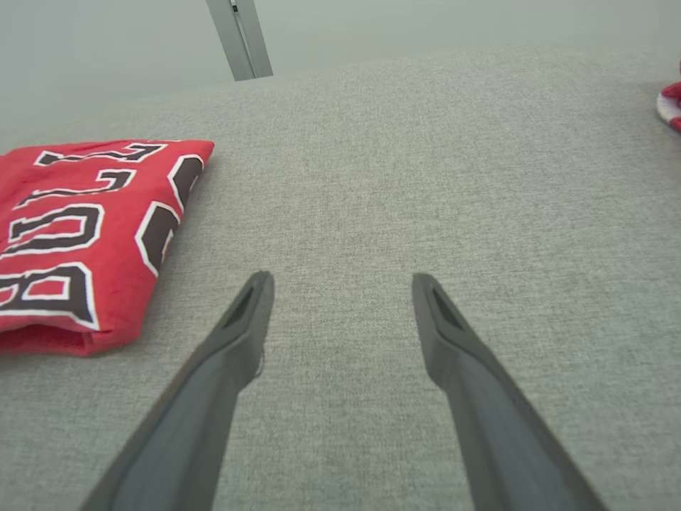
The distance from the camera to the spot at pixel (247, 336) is 3.2 in.
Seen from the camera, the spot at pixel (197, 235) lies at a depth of 7.6 in.
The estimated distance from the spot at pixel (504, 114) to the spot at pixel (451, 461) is 8.4 in.
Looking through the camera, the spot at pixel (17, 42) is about 23.2 in away.
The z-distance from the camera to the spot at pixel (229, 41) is 23.9 in.
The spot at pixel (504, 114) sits 9.2 in from the camera.
